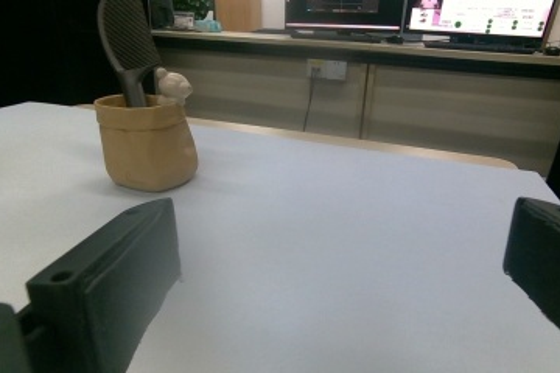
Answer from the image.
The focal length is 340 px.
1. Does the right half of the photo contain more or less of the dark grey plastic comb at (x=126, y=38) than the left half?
less
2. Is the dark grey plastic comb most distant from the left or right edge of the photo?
right
